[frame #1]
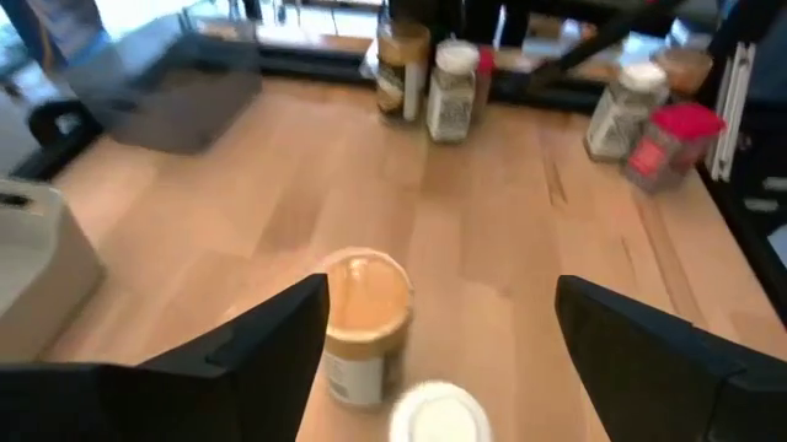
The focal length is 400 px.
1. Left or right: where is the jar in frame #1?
right
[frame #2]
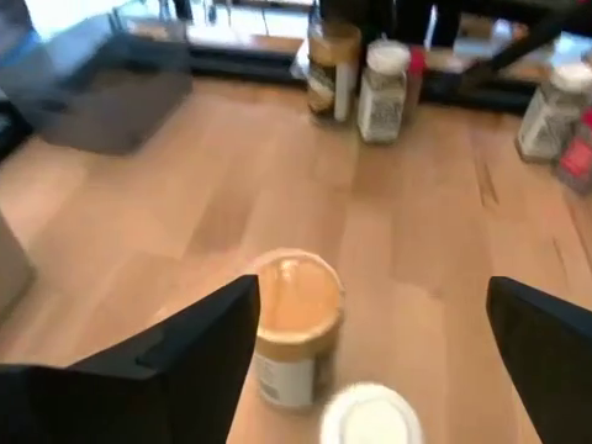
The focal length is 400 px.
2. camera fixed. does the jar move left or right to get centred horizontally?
left
